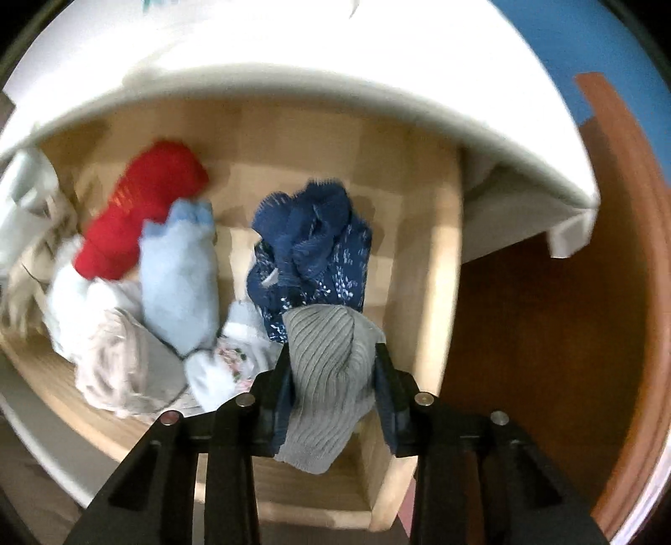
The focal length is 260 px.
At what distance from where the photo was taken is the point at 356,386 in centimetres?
10.3

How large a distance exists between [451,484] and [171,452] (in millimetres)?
69

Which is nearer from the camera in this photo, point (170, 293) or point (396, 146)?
point (170, 293)

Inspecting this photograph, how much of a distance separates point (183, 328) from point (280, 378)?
0.08 metres

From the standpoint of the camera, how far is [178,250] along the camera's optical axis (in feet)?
0.40

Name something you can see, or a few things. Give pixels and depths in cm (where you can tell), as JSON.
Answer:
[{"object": "drawer", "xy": [436, 294]}, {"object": "grey ribbed rolled garment", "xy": [329, 361], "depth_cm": 10.2}]

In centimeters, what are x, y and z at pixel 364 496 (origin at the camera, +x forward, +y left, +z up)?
(11.4, -1.7, -12.5)

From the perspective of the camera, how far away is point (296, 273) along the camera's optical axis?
4.96 inches

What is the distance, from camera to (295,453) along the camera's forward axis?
10.6 cm

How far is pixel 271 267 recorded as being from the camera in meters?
0.13

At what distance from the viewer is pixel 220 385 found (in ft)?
0.38

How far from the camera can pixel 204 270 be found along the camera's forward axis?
131 mm

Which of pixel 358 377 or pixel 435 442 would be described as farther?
pixel 358 377

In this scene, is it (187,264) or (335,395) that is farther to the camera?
(187,264)

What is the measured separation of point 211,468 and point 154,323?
109mm

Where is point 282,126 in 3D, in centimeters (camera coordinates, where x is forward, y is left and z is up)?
(14.5, 3.4, 10.4)

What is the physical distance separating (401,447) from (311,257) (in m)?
0.09

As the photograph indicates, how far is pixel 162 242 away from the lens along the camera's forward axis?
0.401 feet
